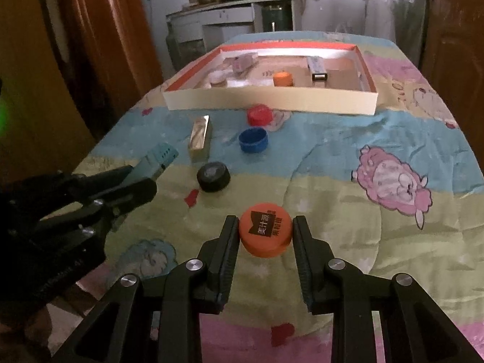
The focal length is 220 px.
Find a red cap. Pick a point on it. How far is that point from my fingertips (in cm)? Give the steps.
Where the fingertips would meet: at (269, 225), depth ≈ 12.9 cm
Red cap: at (259, 115), depth ≈ 25.9 cm
Forward = object depth - fingertip depth = 25.9 - 12.9 = 13.0 cm
Right of the fingertips ≈ -1.0 cm
Down from the fingertips ≈ -9.5 cm
Total distance = √(forward² + right² + down²) = √(13.0² + (-1.0)² + (-9.5)²) = 16.1 cm
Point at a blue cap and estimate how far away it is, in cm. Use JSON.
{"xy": [254, 140], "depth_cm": 23.4}
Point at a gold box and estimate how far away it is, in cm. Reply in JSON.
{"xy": [201, 136], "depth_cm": 23.4}
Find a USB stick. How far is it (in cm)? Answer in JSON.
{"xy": [317, 68], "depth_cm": 33.5}
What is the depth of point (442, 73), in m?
0.674
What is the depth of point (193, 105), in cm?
30.6
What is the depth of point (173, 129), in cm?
28.0
